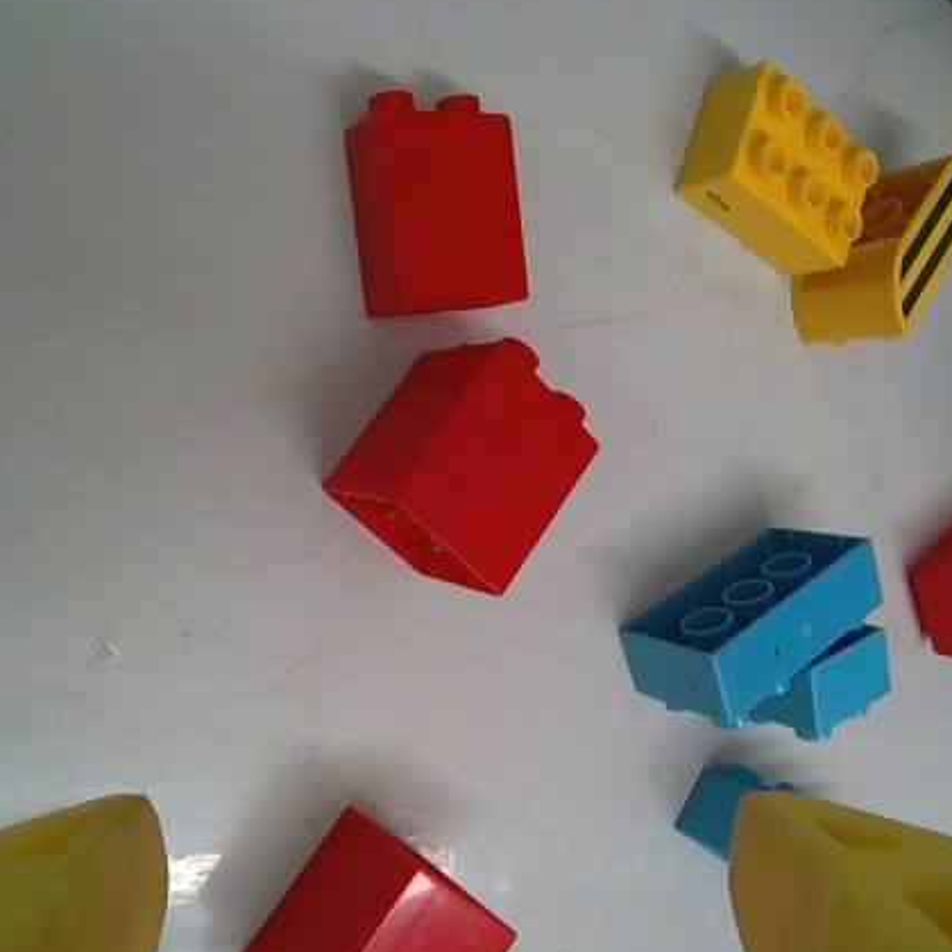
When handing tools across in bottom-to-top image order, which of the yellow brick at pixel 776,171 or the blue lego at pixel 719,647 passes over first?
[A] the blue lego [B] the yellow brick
A
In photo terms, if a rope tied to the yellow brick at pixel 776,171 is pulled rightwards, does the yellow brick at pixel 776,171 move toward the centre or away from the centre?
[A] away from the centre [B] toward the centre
A
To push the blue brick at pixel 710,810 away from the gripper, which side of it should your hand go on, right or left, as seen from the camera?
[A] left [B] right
A
